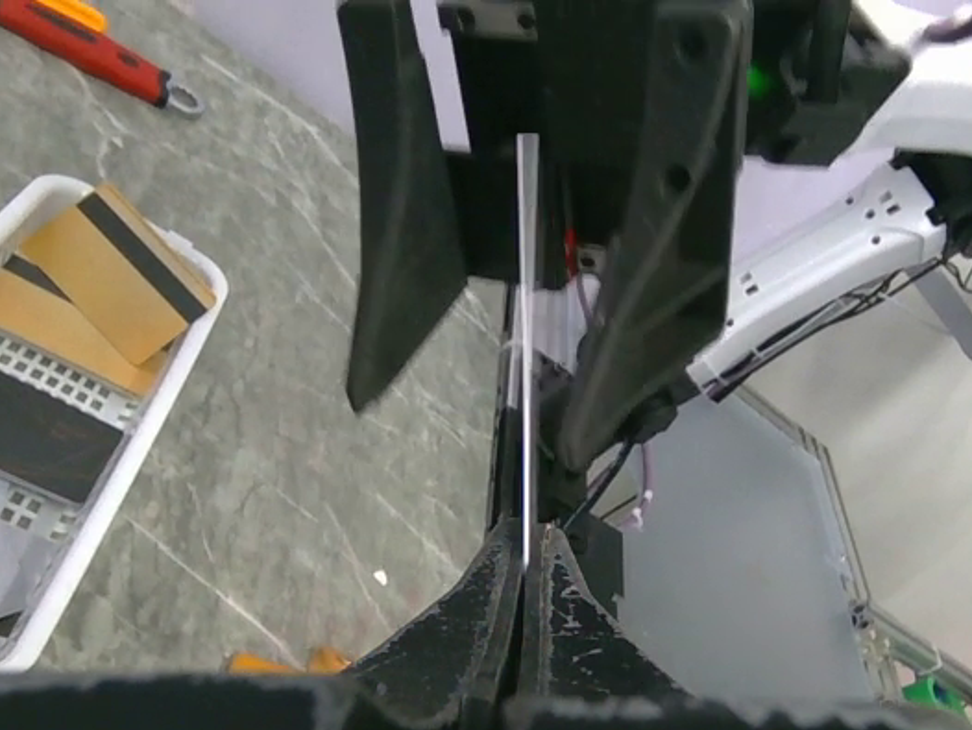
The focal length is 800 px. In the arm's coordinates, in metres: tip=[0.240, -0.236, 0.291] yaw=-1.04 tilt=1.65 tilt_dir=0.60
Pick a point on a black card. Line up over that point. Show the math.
Black card: pixel (37, 442)
Spot straight below the gripper: below the picture
Error right in the picture ≈ -0.096 m
Error up in the picture ≈ 0.164 m
Picture right, in the arm's axes = (cos(yaw), sin(yaw)) = (cos(-1.04), sin(-1.04)) = (0.506, -0.862)
Picture up, in the arm's axes = (-sin(yaw), cos(yaw)) = (0.862, 0.506)
Move = error right * picture right + error up * picture up = -0.096 * (0.506, -0.862) + 0.164 * (0.862, 0.506) = (0.093, 0.166) m
Goal = tip + move = (0.240, -0.236) + (0.093, 0.166) = (0.333, -0.070) m
Length of the move = sqrt(0.093^2 + 0.166^2) = 0.190 m
Already lined up (within 0.02 m)? 0.190 >= 0.02, so no
